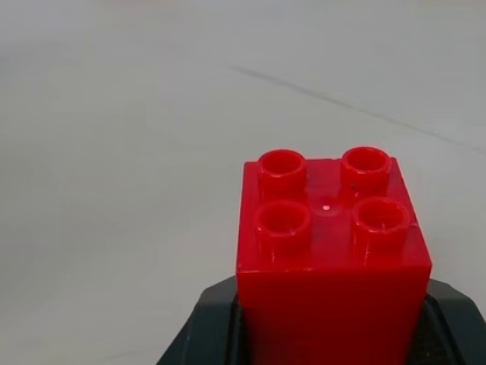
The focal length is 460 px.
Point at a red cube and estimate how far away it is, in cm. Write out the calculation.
Pixel: (335, 265)
Edge pixels: (236, 273), (430, 265)
Size in pixels = sqrt((430 - 236)^2 + (273 - 265)^2) = 194 px
Actual size ≈ 3.0 cm
Distance = focal length * actual size / size in pixels = 460 * 3.0 / 194 = 7.1 cm
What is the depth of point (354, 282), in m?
0.07
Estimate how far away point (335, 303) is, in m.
0.07
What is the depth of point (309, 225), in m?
0.07
